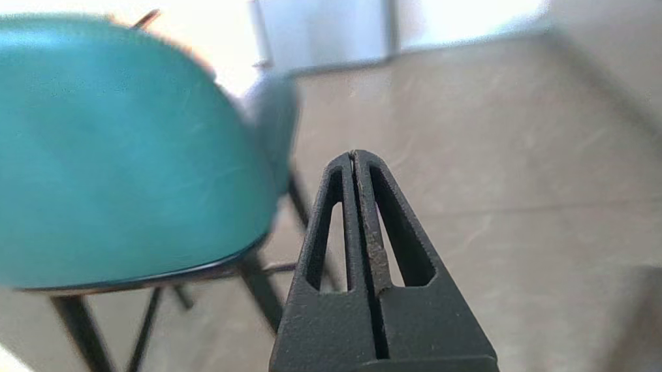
Q: Work out how far the spot at pixel (519, 79) is from the spot at pixel (340, 29). Report lengths in m. A rough figure will do. Leave out the unit.
A: 0.8
Q: What depth would a depth sensor at the camera report for the spot at pixel (519, 79) in m? A rough figure will do. Leave out the unit.
A: 1.7
Q: Depth estimate for the spot at pixel (316, 0), please. Report lengths in m. A rough figure will do. Leave out the unit.
A: 1.8
Q: Between the spot at pixel (653, 226) and the spot at pixel (24, 306), which is at greater depth?
A: spot at pixel (653, 226)
Q: camera to the spot at pixel (310, 14) distance pls
Report lengths in m. A rough figure will do. Leave out the unit.
A: 1.9
Q: From the camera, how far is the spot at pixel (182, 350) in m? A rough figure will do. Leave out the unit.
A: 1.0
Q: Let me know the depth of the spot at pixel (340, 29). Report lengths in m. A rough figure will do. Leave out the unit.
A: 1.9
